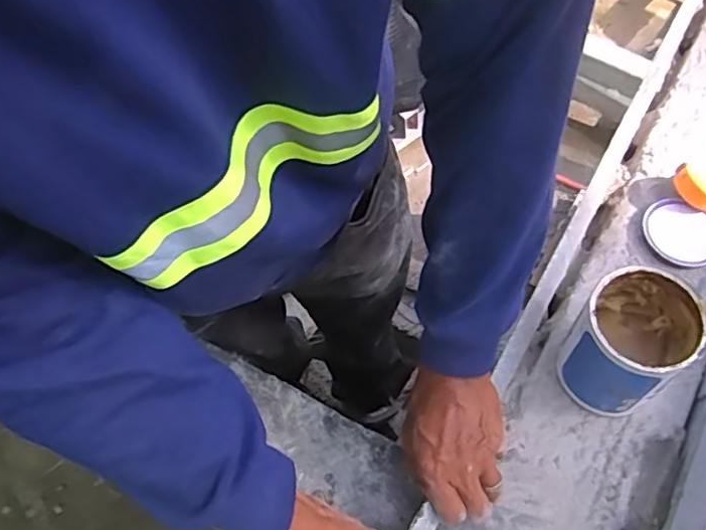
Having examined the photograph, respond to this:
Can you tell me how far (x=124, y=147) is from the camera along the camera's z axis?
256 millimetres

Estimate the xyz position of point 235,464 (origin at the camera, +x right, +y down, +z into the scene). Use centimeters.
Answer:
(-7.0, 12.3, 35.7)

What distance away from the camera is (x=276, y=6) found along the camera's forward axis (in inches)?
9.70

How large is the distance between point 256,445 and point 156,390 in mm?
81

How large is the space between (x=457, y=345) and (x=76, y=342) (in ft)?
0.82

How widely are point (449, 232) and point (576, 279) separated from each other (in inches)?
11.84

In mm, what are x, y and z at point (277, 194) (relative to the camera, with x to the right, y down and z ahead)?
(-44, -41, 360)

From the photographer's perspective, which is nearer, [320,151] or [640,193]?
[320,151]

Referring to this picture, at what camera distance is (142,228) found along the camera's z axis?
11.30 inches

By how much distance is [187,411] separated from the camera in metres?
0.34

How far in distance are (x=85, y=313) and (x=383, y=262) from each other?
1.280 feet

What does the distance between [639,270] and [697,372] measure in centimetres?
16.8

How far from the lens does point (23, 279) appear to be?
0.978ft

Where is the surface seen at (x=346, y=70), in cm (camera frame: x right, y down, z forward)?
(-0.1, -9.1, 28.6)

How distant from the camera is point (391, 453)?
54.6cm

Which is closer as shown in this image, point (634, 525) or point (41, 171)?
point (41, 171)

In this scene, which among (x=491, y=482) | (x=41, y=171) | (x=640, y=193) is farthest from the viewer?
(x=640, y=193)

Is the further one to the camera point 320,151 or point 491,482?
point 491,482

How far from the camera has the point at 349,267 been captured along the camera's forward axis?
63.8 cm

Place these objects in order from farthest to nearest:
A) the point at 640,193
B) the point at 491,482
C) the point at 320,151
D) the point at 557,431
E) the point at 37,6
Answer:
1. the point at 640,193
2. the point at 557,431
3. the point at 491,482
4. the point at 320,151
5. the point at 37,6

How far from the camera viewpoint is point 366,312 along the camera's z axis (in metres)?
0.78

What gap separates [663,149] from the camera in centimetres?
69.0
